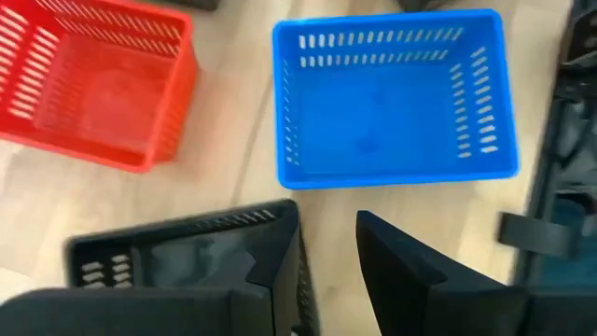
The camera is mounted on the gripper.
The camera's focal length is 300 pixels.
1. Which side should I shove the blue basket at (395, 105) from, left or right, so it slides out of the frame across the closer side edge?
Options: right | left
left
2. Sliding the camera sideways to get the blue basket at (395, 105) out of the shot quickest, which way should it move, right or left?
Options: left | right
left
